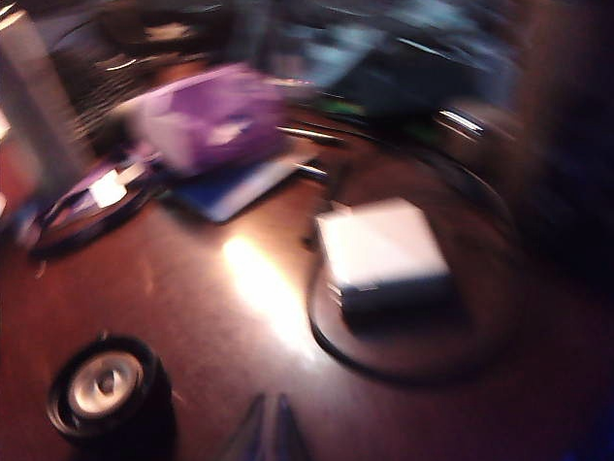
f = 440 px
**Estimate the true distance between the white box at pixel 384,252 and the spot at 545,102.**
0.146 m

